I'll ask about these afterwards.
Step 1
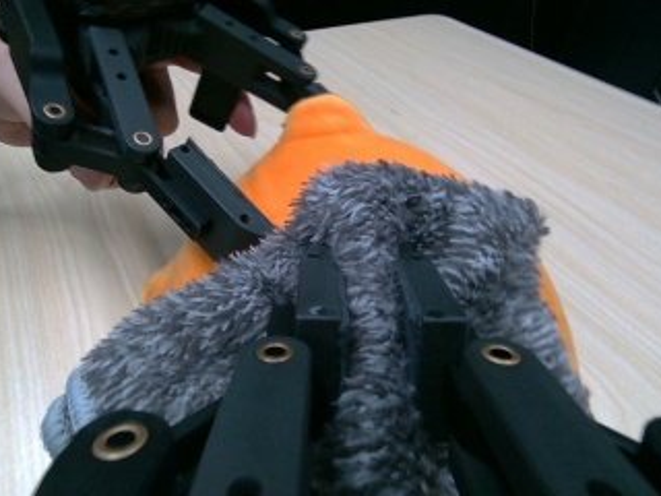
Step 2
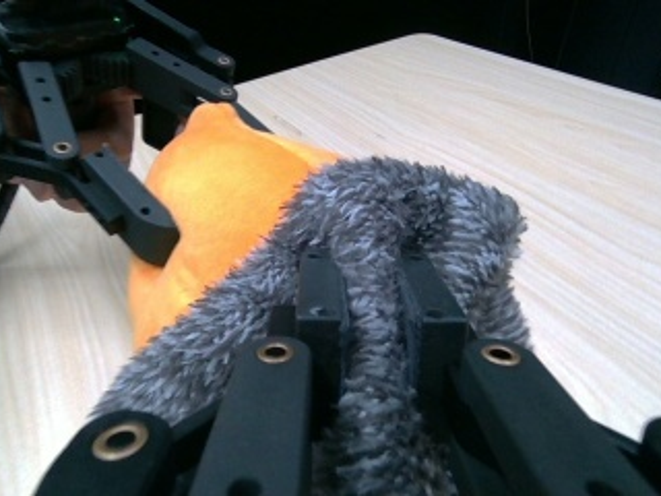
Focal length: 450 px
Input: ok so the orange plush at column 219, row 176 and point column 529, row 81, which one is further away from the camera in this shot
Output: Point column 529, row 81
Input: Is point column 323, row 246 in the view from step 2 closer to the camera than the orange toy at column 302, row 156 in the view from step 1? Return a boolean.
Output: True
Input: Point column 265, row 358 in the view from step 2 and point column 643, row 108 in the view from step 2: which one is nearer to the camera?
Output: Point column 265, row 358 in the view from step 2
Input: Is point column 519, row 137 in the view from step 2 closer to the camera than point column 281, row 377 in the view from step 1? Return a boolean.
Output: False
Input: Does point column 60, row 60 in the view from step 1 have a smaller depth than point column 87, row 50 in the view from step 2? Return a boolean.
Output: True
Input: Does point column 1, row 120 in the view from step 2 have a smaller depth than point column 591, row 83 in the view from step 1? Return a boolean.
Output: True
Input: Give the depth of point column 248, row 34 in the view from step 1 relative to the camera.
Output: 17.2 cm
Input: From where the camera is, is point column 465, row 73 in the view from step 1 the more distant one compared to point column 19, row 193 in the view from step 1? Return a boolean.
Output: True
